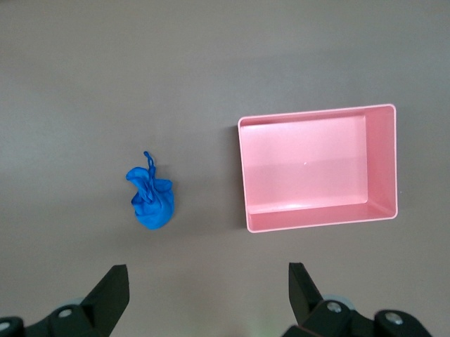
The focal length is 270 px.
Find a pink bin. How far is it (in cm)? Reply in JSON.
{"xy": [319, 168], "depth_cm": 64.0}
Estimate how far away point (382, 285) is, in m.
0.680
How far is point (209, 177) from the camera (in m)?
0.642
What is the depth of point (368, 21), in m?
0.600
